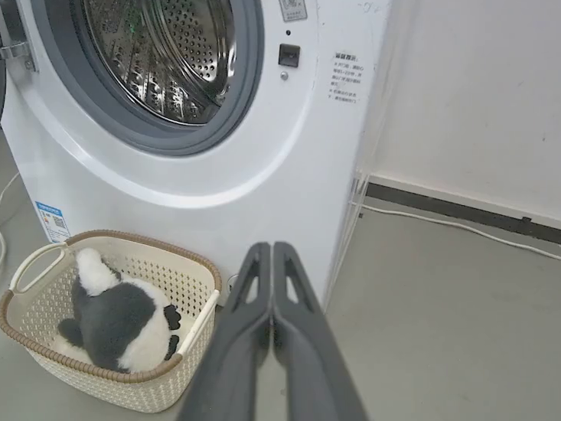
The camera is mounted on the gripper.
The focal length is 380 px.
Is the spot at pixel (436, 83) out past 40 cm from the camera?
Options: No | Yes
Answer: Yes
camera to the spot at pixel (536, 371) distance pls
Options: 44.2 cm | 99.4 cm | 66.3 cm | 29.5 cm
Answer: 66.3 cm
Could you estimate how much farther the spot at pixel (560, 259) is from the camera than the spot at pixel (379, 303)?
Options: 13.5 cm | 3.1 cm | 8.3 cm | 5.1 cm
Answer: 13.5 cm
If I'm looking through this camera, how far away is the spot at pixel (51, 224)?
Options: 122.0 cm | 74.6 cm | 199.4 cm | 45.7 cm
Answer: 74.6 cm
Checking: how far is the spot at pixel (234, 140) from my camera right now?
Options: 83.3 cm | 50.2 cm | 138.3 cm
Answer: 50.2 cm
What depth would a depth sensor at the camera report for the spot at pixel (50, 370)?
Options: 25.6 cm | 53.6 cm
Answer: 53.6 cm
